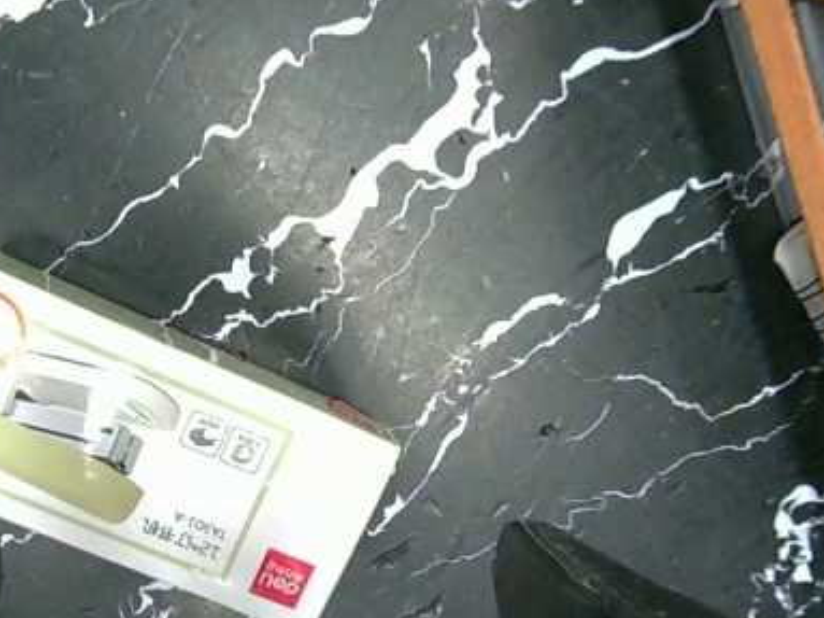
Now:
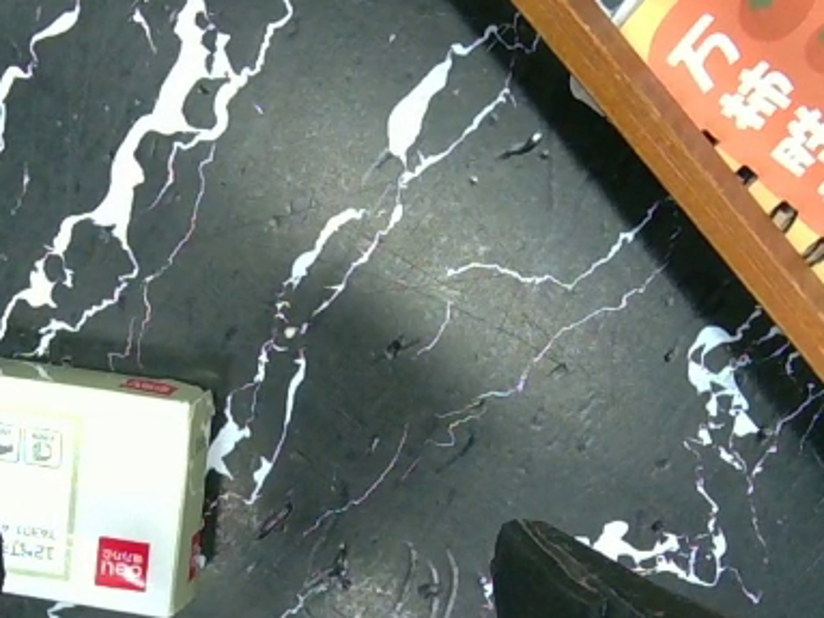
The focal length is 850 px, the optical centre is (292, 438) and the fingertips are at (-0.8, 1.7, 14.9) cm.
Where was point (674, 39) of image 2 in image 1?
out of view
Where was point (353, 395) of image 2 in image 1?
[498, 461]
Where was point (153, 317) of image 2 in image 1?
[341, 337]
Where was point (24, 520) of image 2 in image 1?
[200, 513]
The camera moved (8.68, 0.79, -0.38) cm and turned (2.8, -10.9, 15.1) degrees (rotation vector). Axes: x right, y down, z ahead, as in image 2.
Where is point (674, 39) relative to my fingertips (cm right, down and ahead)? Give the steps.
In image 1: out of view, so can't triangulate
Depth by eye ~ 19.6 cm
Right of the camera = (x - centre x) * depth / focal length = (674 - 292) * 19.6 / 850 = 8.8 cm
Down from the camera = (y - centre y) * depth / focal length = (39 - 438) * 19.6 / 850 = -9.2 cm
From the fingertips = (right, down, depth) - fingertips = (8.8, -9.2, 19.6) - (-0.8, 1.7, 14.9) = (9.6, -10.9, 4.7) cm
If I closed now, would that point be between the fingertips? no
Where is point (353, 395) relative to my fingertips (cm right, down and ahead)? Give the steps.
In image 1: (498, 461)
Lens distortion: small
Without the rotation = (498, 461) rotated by (-2.8, 10.9, -15.1) degrees = (683, 425)
Parallax in x = 683 - 353 = 330 px
Pixels from centre = 683 - 292 = 391 px
Depth = (focal length * move right - pixels from centre * move ahead) / parallax = (850 * 8.68 - 391 * (-0.38)) / 330 = (7378 - (-148.58)) / 330 = 7526.58 / 330 = 22.8 cm
Right of the camera = (x - centre x) * depth / focal length = (353 - 292) * 22.8 / 850 = 1.6 cm
Down from the camera = (y - centre y) * depth / focal length = (395 - 438) * 22.8 / 850 = -1.2 cm
From the fingertips = (right, down, depth) - fingertips = (1.6, -1.2, 22.8) - (-0.8, 1.7, 14.9) = (2.4, -2.9, 7.9) cm
If I closed now, would that point be between the fingertips? no
